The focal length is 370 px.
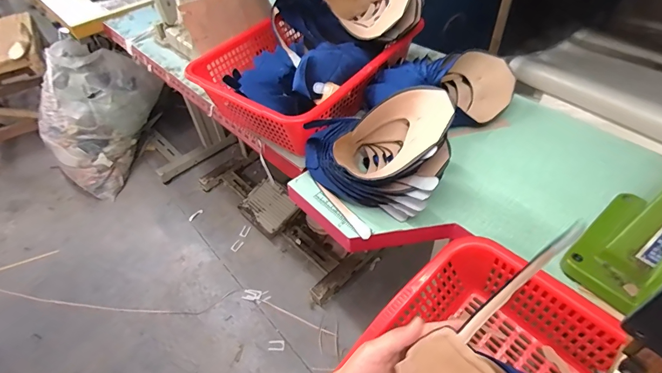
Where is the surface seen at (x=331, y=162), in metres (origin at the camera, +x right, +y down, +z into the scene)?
(0.001, -0.036, 0.555)

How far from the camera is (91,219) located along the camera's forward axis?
1.551m

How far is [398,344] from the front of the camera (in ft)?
1.145

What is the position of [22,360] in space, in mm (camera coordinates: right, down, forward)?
(-995, 562, 1182)

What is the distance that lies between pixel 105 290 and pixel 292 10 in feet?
3.934

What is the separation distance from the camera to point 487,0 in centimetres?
145.2

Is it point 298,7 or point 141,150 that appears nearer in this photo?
point 298,7

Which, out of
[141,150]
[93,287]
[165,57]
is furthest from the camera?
[141,150]

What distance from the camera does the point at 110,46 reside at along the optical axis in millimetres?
1539

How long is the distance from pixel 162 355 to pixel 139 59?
2.991 ft

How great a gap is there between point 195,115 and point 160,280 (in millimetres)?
695

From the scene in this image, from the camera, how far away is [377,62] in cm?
66.1

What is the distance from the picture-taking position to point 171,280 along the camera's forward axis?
1.364 m

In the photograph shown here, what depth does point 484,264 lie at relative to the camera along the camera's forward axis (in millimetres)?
518

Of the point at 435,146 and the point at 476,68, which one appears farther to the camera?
the point at 476,68

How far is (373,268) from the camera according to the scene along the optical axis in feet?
4.281

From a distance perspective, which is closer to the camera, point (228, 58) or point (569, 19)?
point (228, 58)

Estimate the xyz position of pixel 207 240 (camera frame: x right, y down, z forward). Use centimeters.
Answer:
(-48.0, 21.1, 142.5)

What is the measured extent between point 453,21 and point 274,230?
111.2 cm

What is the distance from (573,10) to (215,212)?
6.479 ft

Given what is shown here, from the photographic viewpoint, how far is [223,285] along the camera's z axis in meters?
1.339

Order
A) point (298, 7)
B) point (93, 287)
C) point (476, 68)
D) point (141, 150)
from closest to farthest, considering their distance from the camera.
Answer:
point (476, 68) → point (298, 7) → point (93, 287) → point (141, 150)

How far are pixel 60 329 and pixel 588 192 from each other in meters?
1.538
